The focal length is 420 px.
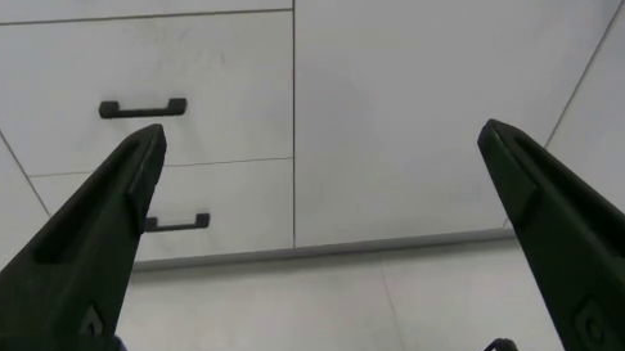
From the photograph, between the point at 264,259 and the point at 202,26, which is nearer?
the point at 202,26

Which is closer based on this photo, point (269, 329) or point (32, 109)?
point (32, 109)

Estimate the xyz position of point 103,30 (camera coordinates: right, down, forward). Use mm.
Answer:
(-229, -160, 446)

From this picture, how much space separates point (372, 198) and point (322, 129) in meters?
0.17

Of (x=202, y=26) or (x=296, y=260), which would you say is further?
(x=296, y=260)

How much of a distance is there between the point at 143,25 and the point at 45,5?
9.8cm

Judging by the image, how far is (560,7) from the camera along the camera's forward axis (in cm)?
50.7

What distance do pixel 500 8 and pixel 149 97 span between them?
17.13 inches

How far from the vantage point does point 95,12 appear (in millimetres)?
431

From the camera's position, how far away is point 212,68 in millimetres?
494

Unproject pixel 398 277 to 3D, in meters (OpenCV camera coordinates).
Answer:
(0.168, 0.200, 0.842)

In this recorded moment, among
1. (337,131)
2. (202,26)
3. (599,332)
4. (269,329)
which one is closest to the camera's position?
(599,332)

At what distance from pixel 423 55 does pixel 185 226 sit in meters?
0.42

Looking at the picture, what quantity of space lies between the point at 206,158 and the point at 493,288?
608 millimetres

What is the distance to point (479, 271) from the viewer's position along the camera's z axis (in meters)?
0.85

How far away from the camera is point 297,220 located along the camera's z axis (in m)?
0.71

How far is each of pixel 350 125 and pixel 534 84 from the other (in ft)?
0.84

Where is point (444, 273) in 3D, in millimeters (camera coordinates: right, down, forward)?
(261, 193, 850)

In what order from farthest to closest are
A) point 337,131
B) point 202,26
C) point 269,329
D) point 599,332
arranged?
point 269,329
point 337,131
point 202,26
point 599,332

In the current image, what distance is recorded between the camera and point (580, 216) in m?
0.10

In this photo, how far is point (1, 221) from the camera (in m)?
0.61

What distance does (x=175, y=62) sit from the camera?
0.48 m

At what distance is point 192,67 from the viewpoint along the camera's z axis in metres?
0.49
